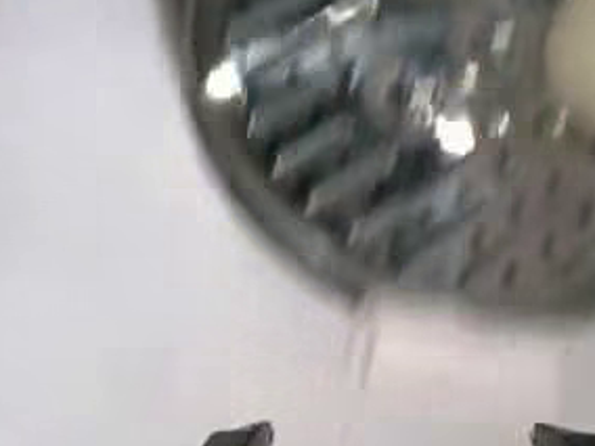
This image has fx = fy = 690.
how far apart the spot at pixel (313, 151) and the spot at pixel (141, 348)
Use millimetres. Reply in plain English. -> Roughly 199 mm in a straight line.
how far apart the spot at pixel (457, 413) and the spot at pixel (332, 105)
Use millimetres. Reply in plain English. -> Roughly 234 mm in a straight line.
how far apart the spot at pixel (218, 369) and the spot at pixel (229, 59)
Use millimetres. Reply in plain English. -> Roughly 207 mm in a straight line.
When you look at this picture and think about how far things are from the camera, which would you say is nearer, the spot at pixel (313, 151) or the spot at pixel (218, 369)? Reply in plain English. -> Looks like the spot at pixel (313, 151).
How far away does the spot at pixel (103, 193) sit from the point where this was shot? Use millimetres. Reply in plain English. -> 474 mm from the camera.
